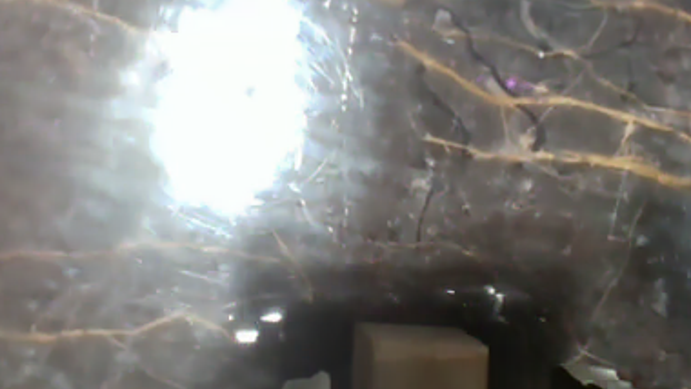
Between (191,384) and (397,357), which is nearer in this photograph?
(397,357)

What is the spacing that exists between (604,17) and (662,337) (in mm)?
93

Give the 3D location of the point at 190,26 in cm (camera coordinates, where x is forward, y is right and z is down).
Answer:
(22.7, -4.3, -4.7)

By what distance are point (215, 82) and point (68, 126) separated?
1.66 inches

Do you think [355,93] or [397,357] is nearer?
[397,357]

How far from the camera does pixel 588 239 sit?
9.42 inches

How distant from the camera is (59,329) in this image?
0.222 m

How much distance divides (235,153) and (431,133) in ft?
0.183

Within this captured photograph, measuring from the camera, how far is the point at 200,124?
0.745 feet

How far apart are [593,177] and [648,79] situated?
0.106ft

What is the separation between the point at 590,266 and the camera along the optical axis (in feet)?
0.785

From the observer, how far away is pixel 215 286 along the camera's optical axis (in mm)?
227

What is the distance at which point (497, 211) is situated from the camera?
236 mm

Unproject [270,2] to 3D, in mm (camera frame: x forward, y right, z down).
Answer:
(230, -21, -54)

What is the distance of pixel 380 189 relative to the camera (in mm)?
232

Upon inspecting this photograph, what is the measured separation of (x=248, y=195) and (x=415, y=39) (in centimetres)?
6.5

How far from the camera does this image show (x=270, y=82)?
230 millimetres

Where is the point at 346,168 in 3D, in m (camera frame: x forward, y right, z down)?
(0.231, 0.000, -0.007)

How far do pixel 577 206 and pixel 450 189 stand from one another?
37 mm

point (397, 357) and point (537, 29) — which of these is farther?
point (537, 29)

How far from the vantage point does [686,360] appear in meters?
0.242
